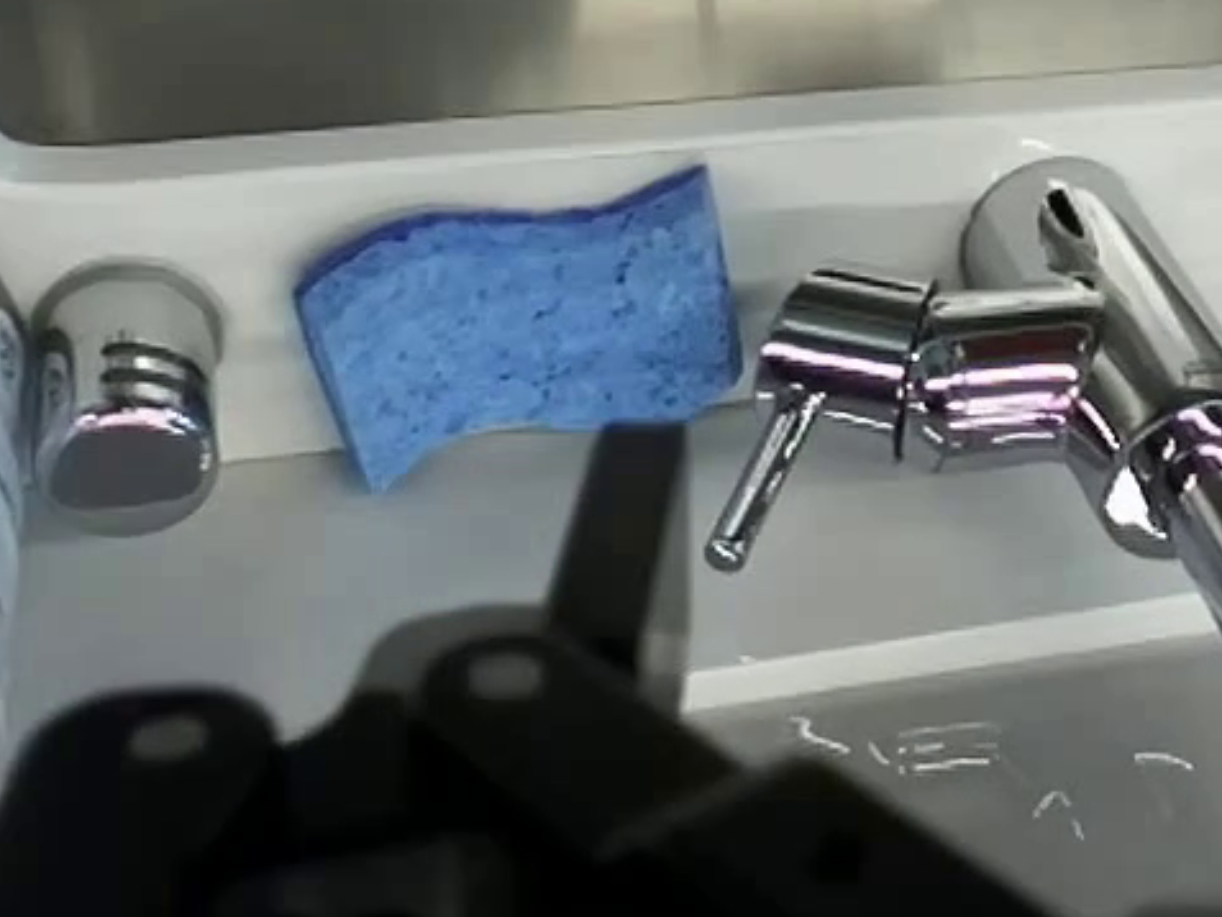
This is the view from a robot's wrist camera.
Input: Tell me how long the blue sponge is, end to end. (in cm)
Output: 10.6cm
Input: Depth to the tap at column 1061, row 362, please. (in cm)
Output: 46.8cm
